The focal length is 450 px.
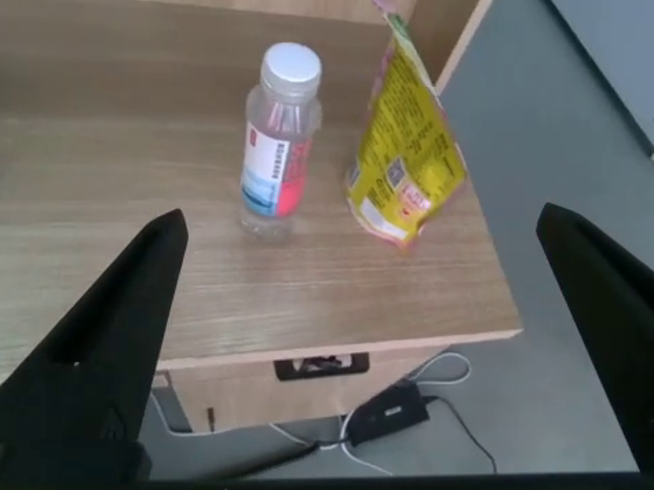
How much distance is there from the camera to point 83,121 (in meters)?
0.462

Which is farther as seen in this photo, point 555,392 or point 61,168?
point 555,392

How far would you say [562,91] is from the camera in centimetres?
197.9

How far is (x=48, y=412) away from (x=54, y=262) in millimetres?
380

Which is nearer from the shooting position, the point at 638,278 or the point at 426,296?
the point at 638,278

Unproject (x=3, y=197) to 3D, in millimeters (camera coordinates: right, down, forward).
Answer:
(-295, -43, 405)

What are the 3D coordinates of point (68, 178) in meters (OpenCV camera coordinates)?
(-0.249, -0.064, 0.429)

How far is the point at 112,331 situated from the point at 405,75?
0.369 m

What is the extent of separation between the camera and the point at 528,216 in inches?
63.88

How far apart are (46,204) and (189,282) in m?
0.152

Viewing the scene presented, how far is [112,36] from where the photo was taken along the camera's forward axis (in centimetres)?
51.8

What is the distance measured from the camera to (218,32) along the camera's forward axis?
0.566 m

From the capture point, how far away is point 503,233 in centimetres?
153.7

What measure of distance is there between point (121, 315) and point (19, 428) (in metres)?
0.025

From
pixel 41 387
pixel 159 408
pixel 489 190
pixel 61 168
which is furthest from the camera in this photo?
pixel 489 190

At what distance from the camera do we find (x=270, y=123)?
0.315 m

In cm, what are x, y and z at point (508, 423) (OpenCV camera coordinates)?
(49.1, 48.2, 120.8)

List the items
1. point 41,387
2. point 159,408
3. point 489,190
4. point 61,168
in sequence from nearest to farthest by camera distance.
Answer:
point 41,387 → point 61,168 → point 159,408 → point 489,190

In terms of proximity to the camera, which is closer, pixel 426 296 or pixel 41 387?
pixel 41 387

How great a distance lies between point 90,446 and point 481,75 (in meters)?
2.099

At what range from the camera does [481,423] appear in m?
1.188

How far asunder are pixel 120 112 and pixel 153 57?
0.296 feet

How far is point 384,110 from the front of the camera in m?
0.420
